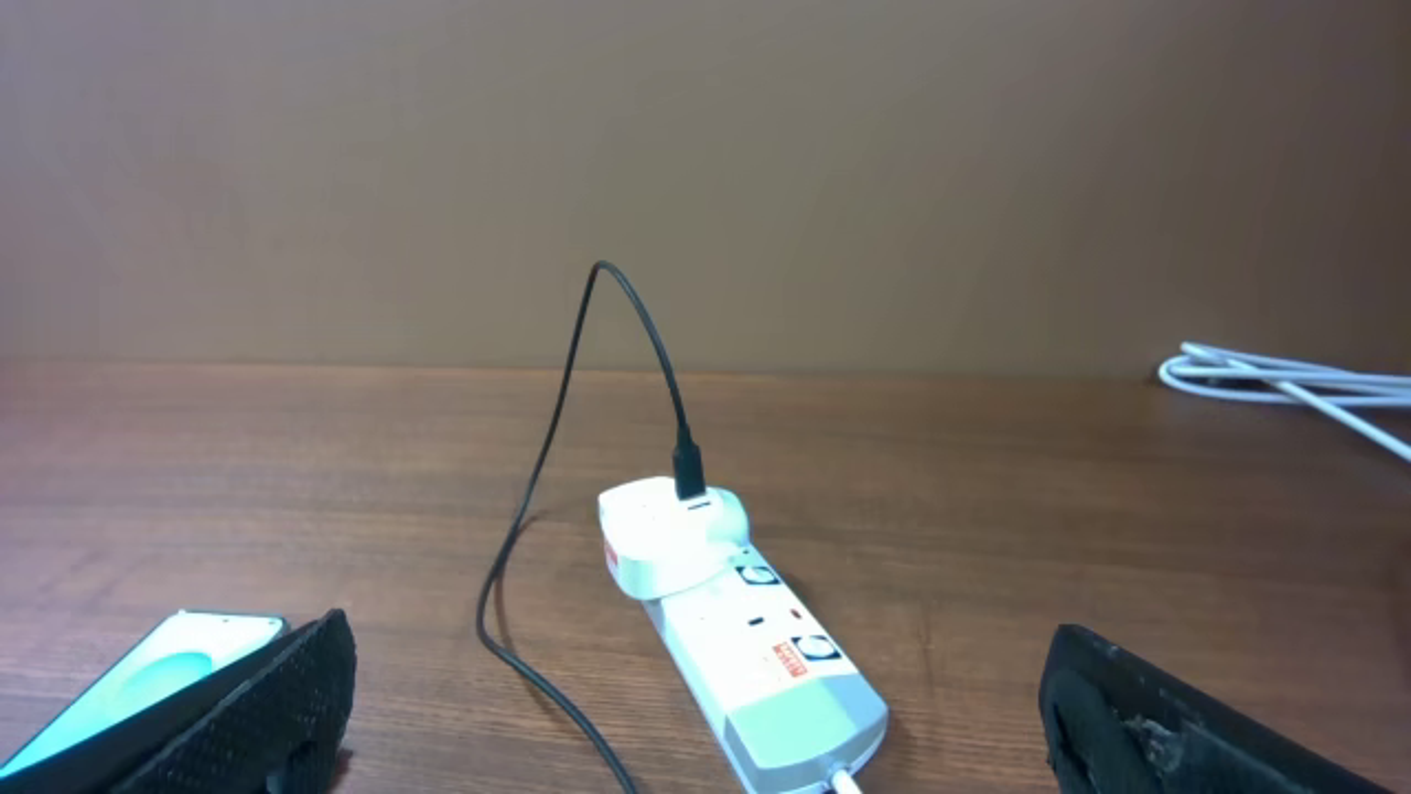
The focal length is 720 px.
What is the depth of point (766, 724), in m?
0.277
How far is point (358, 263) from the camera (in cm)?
64.7
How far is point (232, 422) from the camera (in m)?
0.585
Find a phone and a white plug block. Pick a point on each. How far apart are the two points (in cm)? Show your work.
Phone: pixel (199, 640), depth: about 34.7 cm
White plug block: pixel (673, 539), depth: about 33.6 cm
Gap across the image: about 23.8 cm
Depth gap = 34.7 - 33.6 = 1.1 cm
Distance = sqrt(gap across the image^2 + depth gap^2) = sqrt(23.8^2 + 1.1^2) = 23.8 cm
